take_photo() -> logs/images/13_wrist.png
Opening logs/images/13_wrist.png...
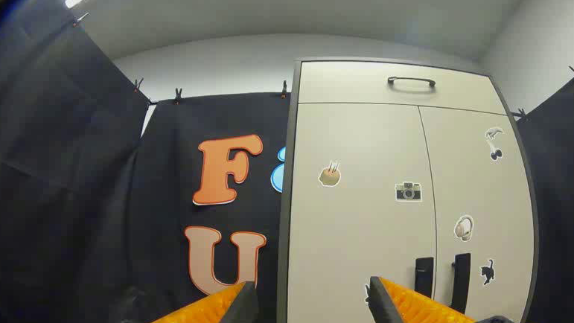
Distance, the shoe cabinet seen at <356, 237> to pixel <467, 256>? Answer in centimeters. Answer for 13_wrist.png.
They're about 19.7 cm apart.

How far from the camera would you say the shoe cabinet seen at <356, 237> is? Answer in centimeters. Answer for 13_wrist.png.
It's about 35.5 cm away.

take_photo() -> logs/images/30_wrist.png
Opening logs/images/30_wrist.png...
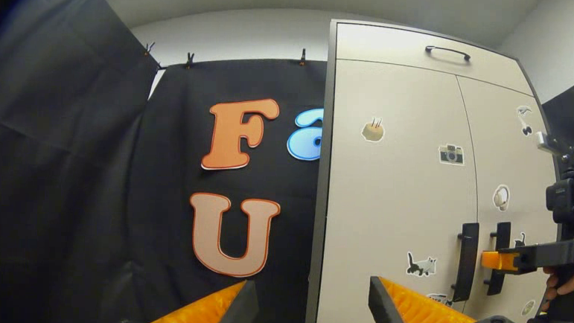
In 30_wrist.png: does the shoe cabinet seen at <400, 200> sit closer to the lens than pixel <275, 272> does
Yep.

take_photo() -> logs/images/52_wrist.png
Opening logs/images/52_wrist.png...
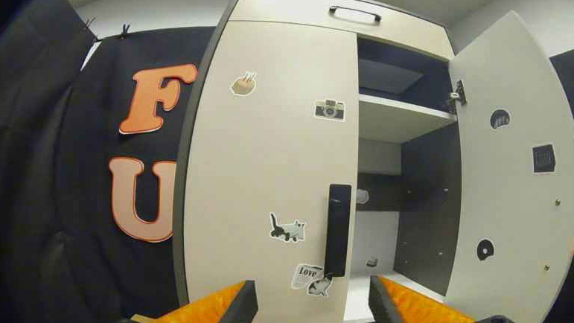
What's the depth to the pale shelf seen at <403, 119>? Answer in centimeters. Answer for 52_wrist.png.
I'd say 45.0 cm.

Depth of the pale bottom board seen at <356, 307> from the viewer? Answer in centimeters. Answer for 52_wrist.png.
About 37.2 cm.

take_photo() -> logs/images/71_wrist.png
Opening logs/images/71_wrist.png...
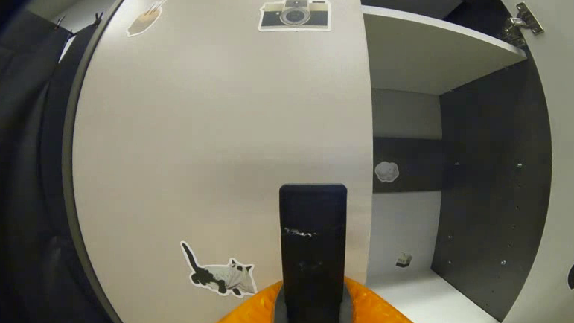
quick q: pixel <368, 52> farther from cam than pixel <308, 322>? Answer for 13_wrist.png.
Yep.

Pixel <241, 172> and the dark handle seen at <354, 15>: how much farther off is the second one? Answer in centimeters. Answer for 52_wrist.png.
Estimated 8.1 cm.

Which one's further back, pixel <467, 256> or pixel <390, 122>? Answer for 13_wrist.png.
That's pixel <390, 122>.

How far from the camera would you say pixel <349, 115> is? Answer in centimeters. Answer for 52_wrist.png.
Approximately 35.5 cm.

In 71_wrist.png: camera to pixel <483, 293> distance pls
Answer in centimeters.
21.1 cm or so.

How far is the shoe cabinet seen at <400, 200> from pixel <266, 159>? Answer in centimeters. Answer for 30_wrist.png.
Around 52.8 cm.

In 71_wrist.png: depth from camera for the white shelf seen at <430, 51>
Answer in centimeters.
It's about 22.1 cm away.

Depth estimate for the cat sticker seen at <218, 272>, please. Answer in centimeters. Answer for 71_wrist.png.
Roughly 14.3 cm.

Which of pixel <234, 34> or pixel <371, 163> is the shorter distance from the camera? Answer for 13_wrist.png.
Pixel <371, 163> is nearer.

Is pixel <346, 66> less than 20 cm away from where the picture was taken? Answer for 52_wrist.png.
Nope.

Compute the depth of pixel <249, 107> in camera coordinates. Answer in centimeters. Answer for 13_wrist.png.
100.9 cm from the camera.

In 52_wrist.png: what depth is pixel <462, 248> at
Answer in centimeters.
Roughly 32.4 cm from the viewpoint.

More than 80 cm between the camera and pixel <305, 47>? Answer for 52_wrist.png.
Nope.

